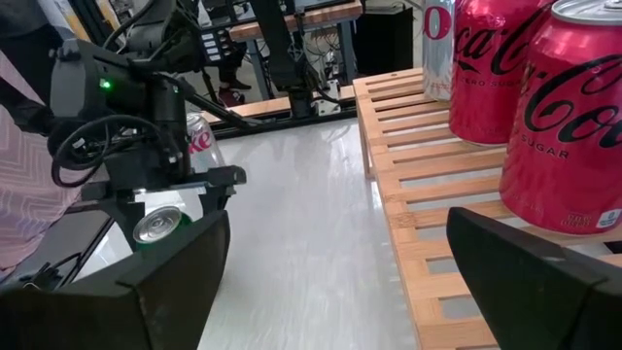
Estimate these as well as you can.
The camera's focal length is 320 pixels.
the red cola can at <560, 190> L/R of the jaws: right
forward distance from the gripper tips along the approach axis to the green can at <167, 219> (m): 0.23
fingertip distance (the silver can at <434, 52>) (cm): 28
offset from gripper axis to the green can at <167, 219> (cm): left by 18 / down by 12
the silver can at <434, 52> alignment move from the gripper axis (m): right by 0.12 / up by 0.06
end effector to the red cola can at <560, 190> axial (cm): 6
